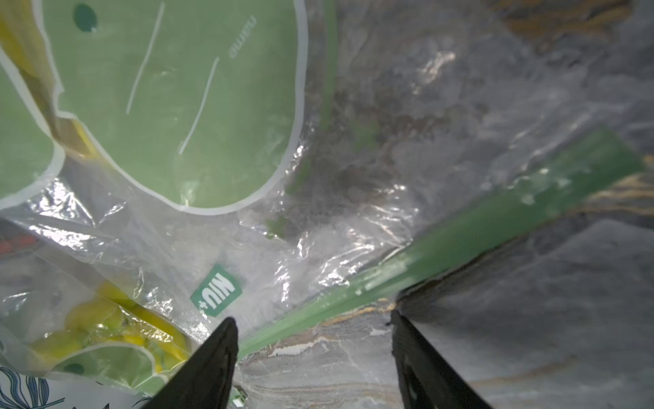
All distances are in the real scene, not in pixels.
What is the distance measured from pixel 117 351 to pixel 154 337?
35 mm

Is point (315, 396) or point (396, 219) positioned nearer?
point (396, 219)

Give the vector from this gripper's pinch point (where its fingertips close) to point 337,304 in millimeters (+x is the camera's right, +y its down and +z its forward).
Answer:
(10, 0, 24)

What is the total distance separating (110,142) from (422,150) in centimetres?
13.9

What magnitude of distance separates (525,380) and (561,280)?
4.2 cm

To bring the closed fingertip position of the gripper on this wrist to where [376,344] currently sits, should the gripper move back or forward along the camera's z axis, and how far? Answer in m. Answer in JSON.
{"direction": "forward", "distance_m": 0.020}

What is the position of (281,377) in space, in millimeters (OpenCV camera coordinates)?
(-27, 128, 177)

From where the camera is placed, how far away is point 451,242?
3.16 inches

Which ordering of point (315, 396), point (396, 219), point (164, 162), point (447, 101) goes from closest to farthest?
point (447, 101)
point (396, 219)
point (164, 162)
point (315, 396)

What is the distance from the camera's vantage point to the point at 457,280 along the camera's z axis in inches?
3.30

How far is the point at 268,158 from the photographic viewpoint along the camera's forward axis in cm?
10.4

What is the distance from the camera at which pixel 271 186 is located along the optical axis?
111mm

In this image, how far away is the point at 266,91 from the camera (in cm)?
8.9

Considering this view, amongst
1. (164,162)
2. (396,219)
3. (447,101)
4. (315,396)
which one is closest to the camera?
(447,101)

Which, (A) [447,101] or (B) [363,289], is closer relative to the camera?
(A) [447,101]

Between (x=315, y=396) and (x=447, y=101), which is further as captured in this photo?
(x=315, y=396)

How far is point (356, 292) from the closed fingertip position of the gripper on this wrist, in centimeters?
2.5

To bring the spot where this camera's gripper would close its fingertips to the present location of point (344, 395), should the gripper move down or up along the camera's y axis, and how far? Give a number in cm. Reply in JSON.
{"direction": "down", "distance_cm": 6.3}

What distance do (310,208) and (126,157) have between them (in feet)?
0.306

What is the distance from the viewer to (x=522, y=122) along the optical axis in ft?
0.199

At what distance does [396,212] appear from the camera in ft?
0.285

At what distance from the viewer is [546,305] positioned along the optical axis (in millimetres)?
73

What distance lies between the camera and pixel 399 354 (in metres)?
0.089

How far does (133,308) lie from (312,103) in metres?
0.280

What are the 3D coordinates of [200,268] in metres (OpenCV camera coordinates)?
(-0.090, 0.050, 0.178)

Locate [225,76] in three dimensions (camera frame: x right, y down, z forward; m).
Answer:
(-0.035, -0.044, 0.088)

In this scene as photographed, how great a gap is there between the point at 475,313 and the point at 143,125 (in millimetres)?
154
